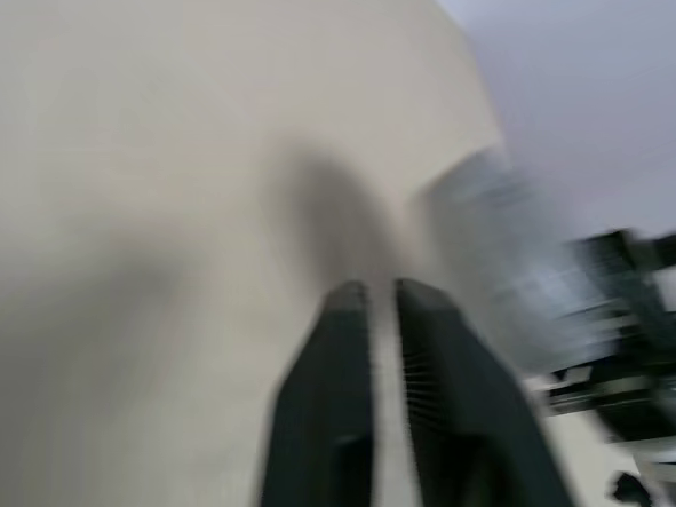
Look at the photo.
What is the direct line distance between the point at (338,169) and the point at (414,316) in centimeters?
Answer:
19.4 centimeters
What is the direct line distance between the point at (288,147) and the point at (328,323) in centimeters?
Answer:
17.3 centimeters
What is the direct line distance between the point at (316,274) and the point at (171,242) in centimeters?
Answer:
7.8 centimeters
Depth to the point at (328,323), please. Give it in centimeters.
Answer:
7.6 centimeters
